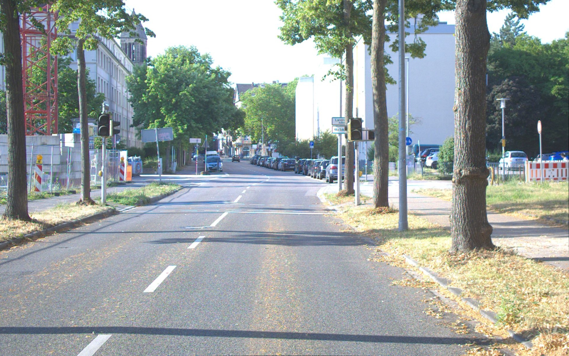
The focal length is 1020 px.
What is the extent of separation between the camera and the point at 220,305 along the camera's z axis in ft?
35.5

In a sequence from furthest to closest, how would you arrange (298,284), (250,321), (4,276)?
(4,276) → (298,284) → (250,321)

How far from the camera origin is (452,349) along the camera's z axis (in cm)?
848

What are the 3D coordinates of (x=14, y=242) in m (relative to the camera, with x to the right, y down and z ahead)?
(-4.98, 1.25, 18.83)

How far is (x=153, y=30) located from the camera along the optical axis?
27.6m

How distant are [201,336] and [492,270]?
5620 mm

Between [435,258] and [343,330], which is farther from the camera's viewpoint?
[435,258]

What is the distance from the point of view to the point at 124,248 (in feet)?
58.9

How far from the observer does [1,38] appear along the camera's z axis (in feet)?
71.8

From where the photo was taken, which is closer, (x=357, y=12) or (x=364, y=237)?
(x=364, y=237)

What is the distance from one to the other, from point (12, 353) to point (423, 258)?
27.7 ft

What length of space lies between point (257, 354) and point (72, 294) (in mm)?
4353

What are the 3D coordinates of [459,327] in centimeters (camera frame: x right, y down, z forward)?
(166, 143, 953)

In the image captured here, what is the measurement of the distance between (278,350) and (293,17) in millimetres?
33646

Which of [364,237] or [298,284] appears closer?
[298,284]

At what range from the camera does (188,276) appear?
13469 millimetres

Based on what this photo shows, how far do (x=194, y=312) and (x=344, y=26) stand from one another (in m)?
29.9

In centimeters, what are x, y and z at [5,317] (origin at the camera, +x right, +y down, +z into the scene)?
(-275, 141, 1007)

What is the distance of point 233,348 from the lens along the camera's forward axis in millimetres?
8335

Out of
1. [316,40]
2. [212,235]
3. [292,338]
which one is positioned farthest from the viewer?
[316,40]

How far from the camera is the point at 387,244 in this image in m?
19.1

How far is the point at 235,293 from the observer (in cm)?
1180

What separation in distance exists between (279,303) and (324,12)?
25.9 m
